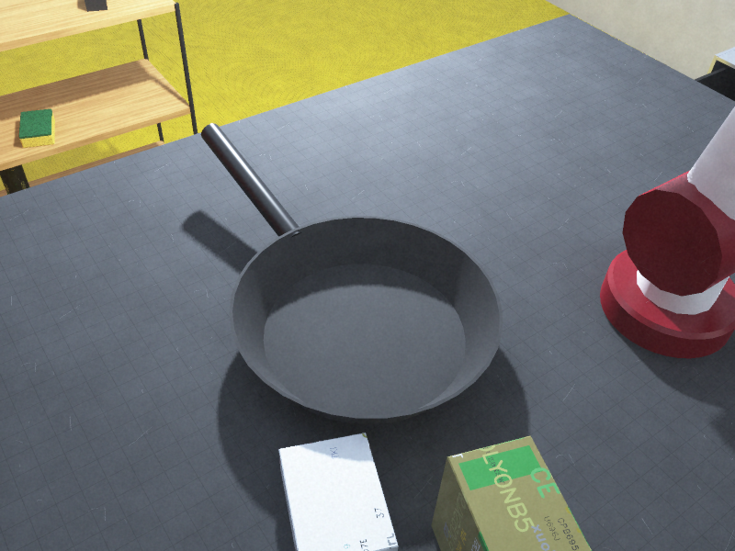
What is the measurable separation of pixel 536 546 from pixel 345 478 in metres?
0.15

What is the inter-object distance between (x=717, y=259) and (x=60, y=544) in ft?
1.77

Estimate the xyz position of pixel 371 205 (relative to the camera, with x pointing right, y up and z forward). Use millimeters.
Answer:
(5, 79, 799)

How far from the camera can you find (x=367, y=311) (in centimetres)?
68.0

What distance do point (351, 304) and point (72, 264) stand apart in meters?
0.28

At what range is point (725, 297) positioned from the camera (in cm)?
67.0

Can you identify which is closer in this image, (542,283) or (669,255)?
(669,255)

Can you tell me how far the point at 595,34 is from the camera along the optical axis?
44.14 inches

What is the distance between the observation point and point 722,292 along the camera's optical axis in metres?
0.68

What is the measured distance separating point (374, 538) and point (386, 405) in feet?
0.43

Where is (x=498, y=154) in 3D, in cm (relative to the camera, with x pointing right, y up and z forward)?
(16.1, 14.8, 87.9)

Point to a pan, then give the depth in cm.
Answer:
[358,309], 68.1 cm

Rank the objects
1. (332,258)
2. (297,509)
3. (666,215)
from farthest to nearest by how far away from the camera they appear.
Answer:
(332,258) → (666,215) → (297,509)

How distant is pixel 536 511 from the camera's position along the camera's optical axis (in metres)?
0.44

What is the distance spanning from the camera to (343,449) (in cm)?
54.4

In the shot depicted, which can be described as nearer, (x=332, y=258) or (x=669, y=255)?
(x=669, y=255)

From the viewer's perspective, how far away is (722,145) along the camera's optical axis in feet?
1.80

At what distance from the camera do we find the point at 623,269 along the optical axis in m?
0.69
